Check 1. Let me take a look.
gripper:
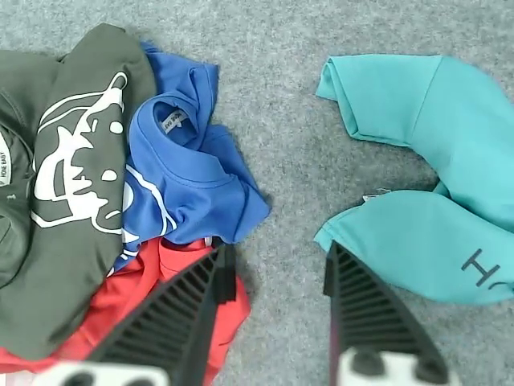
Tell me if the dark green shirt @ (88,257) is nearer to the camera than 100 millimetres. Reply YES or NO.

NO

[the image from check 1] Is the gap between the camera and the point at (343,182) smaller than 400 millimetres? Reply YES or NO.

YES

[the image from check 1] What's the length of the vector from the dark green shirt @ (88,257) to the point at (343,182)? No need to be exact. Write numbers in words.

Two hundred three millimetres

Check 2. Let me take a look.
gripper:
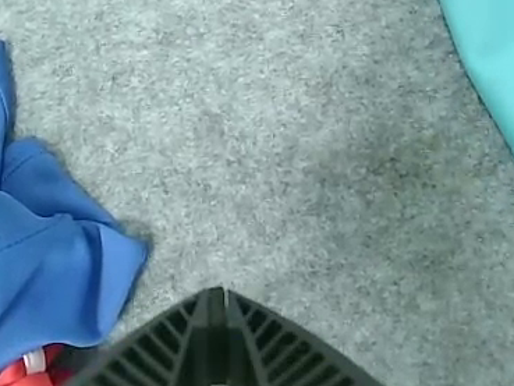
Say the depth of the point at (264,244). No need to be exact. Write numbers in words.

Two hundred sixty-six millimetres

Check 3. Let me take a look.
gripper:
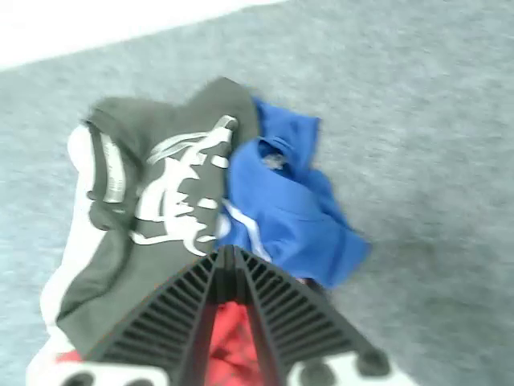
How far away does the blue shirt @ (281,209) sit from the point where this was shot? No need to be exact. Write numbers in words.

Two hundred forty-six millimetres

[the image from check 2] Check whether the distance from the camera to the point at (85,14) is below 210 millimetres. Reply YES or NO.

NO

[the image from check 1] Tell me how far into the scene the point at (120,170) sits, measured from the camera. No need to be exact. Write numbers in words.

Two hundred seventy-seven millimetres

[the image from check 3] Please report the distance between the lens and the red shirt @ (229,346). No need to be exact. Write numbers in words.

Two hundred fifty-eight millimetres

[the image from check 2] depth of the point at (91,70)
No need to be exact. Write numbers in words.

Three hundred two millimetres

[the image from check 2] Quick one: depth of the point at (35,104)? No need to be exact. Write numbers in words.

Three hundred two millimetres

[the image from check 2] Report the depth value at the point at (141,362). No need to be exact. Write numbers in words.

One hundred seven millimetres

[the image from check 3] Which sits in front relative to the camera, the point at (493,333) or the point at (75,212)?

The point at (493,333)

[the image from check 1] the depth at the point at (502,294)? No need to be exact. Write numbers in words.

Two hundred thirty-nine millimetres

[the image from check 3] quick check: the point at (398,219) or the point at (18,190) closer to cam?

The point at (398,219)

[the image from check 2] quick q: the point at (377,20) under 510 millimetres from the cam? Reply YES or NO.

YES

